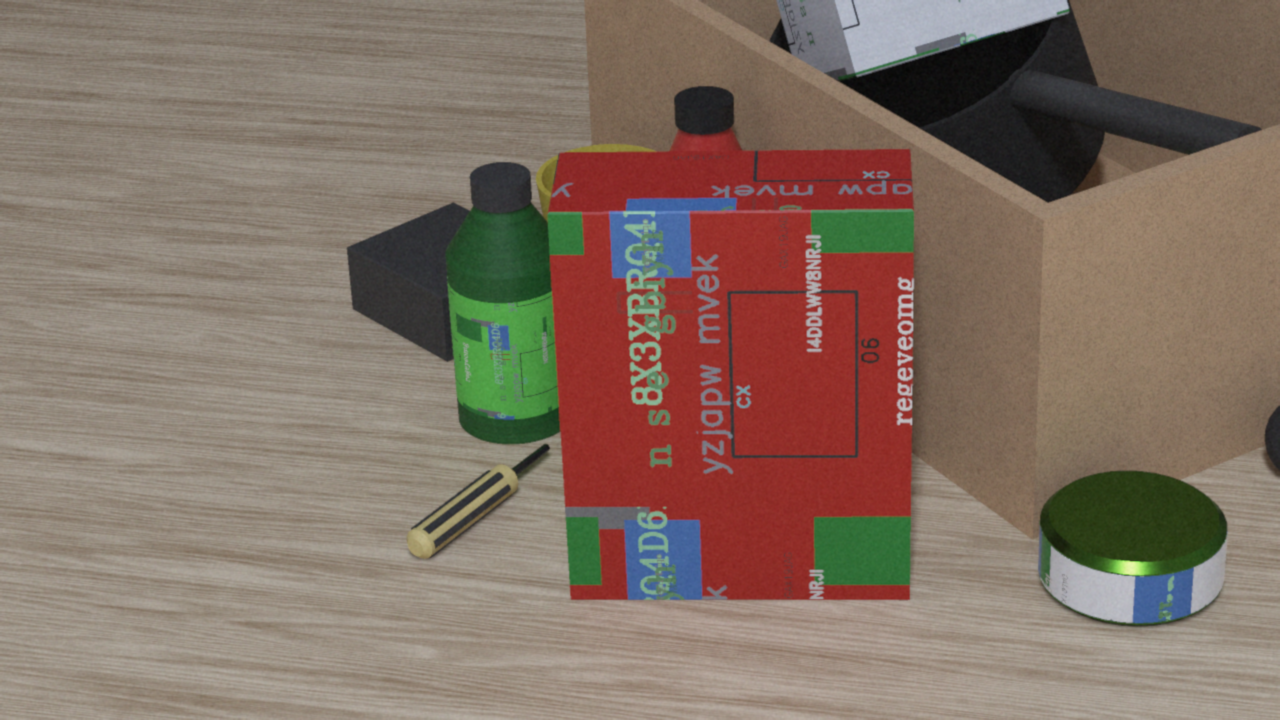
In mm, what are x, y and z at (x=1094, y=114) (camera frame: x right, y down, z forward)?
(229, -123, 1468)

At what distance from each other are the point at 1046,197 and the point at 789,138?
0.599ft

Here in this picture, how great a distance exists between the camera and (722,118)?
4.770 ft

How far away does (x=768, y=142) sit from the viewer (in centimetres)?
148.5

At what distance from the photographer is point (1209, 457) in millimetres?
1428

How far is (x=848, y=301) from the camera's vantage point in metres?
1.266

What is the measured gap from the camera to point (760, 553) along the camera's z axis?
133.4cm

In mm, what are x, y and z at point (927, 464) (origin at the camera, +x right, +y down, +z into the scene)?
(142, 52, 1444)

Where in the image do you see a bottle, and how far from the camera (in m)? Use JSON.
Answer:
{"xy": [503, 312], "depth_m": 1.437}

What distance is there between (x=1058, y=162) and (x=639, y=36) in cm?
23.5

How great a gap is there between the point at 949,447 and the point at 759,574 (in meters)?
0.138

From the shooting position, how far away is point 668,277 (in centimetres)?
126.5

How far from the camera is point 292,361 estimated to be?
155.7 centimetres

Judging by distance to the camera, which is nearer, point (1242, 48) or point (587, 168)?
point (587, 168)

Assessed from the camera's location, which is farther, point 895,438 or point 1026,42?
point 1026,42

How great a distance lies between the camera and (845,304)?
1267 millimetres

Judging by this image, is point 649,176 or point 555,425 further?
point 555,425

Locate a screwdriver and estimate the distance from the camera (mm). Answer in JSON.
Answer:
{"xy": [467, 507], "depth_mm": 1400}

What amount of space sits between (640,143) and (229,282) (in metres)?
0.245
